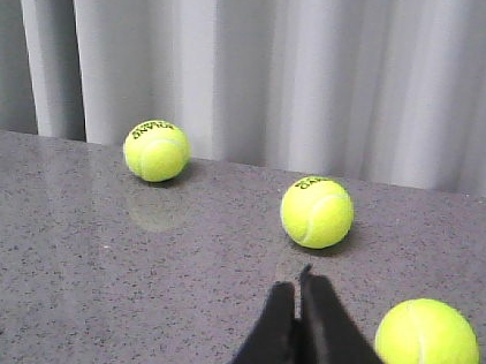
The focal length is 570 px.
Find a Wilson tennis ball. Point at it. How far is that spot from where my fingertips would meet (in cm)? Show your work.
Where the fingertips would meet: pixel (305, 322), depth ≈ 11.7 cm
Wilson tennis ball: pixel (154, 148), depth ≈ 58.9 cm
Ahead = object depth - fingertip depth = 58.9 - 11.7 = 47.2 cm
Right of the fingertips ≈ -14.5 cm
Down from the fingertips ≈ -5.1 cm
Distance = sqrt(ahead^2 + right^2 + down^2) = sqrt(47.2^2 + (-14.5)^2 + (-5.1)^2) = 49.6 cm
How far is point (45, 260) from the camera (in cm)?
48.9
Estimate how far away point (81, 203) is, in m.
0.578
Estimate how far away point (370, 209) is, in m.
0.611
